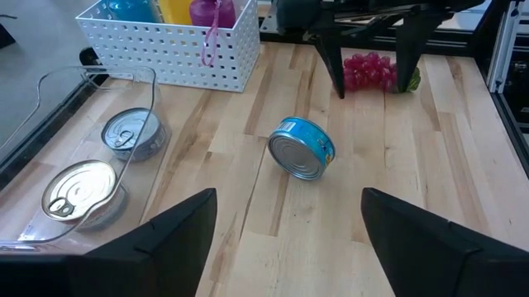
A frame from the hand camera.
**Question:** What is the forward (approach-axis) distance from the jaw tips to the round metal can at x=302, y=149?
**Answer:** 8.1 in in the pointing direction.

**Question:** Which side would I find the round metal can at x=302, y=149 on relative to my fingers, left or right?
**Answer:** Confirmed: right.

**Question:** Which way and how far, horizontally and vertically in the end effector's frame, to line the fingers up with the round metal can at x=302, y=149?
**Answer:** It's 1.2 in to the right and 2.1 in down in the gripper's frame.

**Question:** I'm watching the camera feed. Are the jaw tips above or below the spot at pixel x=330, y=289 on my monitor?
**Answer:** In the 2D image, the jaw tips are above the spot at pixel x=330, y=289.

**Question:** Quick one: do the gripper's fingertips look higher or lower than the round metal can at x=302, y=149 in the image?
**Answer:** In the image, the gripper's fingertips appear lower than the round metal can at x=302, y=149.

